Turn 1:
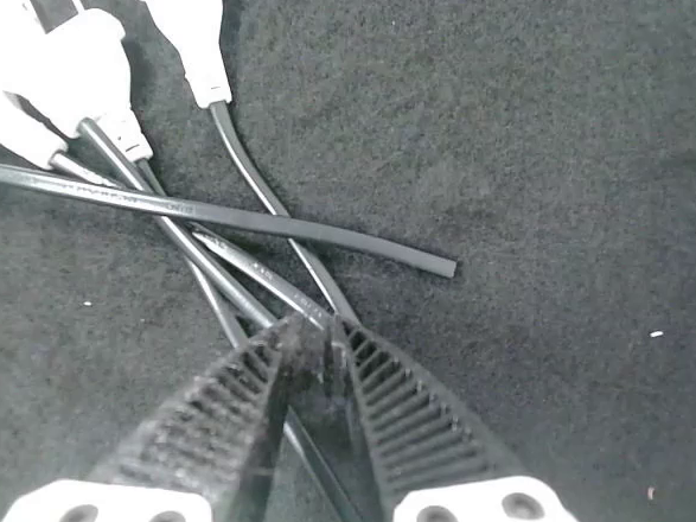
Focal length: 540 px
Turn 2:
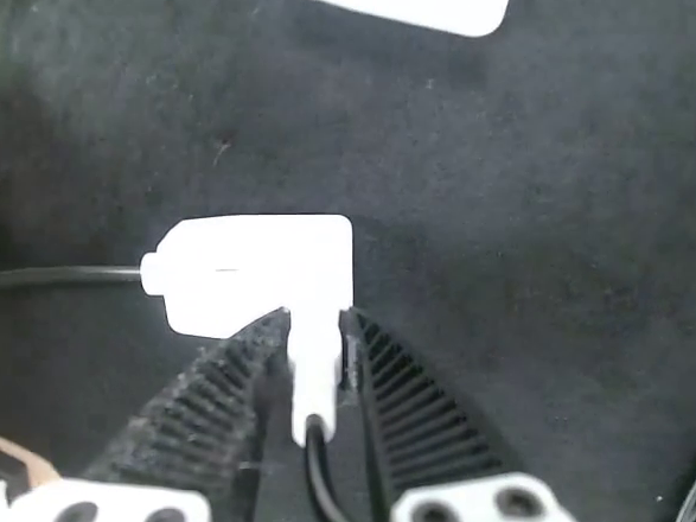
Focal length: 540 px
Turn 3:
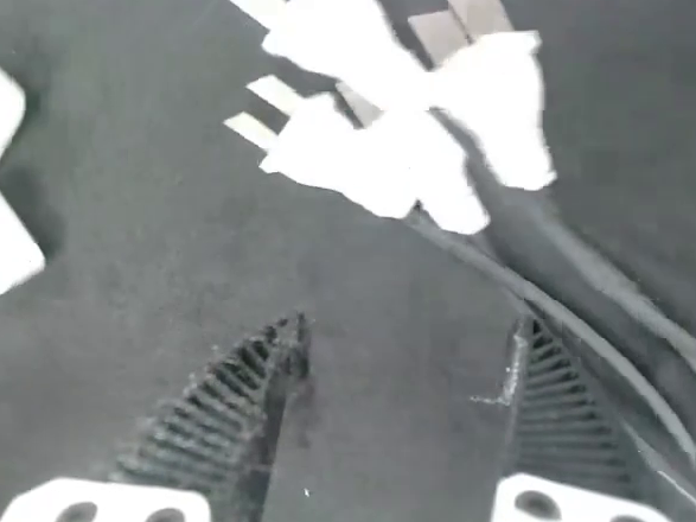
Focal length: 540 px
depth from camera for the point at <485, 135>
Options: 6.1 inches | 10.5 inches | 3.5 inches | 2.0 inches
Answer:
6.1 inches
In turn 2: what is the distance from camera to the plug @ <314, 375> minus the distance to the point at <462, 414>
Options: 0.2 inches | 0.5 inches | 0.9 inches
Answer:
0.9 inches
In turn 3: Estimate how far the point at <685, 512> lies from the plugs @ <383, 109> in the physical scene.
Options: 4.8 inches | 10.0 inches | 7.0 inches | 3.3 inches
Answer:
7.0 inches
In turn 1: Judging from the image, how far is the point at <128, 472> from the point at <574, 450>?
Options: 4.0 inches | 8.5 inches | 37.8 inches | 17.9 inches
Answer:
4.0 inches
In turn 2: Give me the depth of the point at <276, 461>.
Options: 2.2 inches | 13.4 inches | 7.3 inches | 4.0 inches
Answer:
7.3 inches
